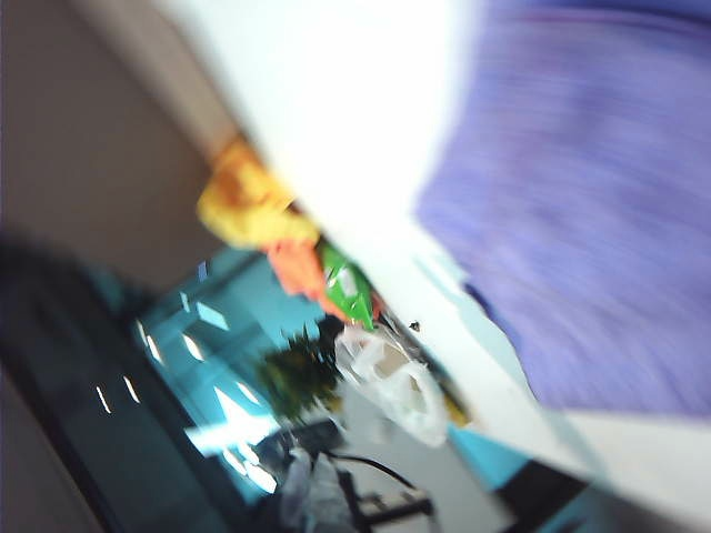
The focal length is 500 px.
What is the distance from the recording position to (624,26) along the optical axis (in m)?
0.111

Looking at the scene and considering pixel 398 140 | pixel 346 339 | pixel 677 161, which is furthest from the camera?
pixel 346 339

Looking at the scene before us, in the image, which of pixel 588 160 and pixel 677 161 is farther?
pixel 588 160

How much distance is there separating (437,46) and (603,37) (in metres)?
0.085

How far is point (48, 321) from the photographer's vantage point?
4482mm

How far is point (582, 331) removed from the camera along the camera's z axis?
27.0cm

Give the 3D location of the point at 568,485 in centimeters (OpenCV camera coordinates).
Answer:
(121.9, 130.6, 300.2)

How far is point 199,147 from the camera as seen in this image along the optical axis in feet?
2.685

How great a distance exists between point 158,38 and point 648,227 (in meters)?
0.575

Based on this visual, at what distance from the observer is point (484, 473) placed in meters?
2.979

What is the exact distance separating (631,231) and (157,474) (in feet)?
15.073

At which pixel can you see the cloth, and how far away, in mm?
(589, 199), 182 mm

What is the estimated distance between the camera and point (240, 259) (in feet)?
13.755

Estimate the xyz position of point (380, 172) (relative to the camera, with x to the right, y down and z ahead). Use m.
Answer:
(0.014, -0.068, 0.374)

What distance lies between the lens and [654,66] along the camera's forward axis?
11.6 cm

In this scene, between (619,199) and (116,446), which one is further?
(116,446)

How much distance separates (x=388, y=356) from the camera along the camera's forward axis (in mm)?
855

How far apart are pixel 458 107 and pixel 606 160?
0.218ft
